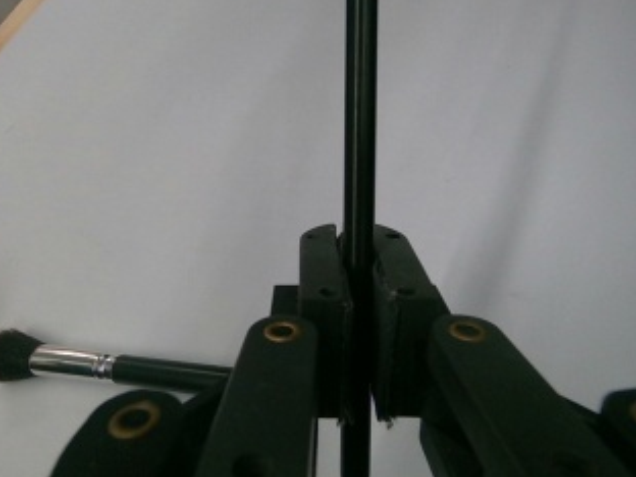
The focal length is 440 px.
Say the depth of the black-handled makeup brush at column 76, row 361. Give it in centimeters.
18.5 cm
How far back from the lens is point column 194, row 131 in centimeters?
23.8 cm
Is the thin black rod at column 361, row 115 farther from the camera than point column 219, row 225, or is it the other way around?
point column 219, row 225
What's the camera's distance to point column 92, row 72 in centimeters?
29.8 cm
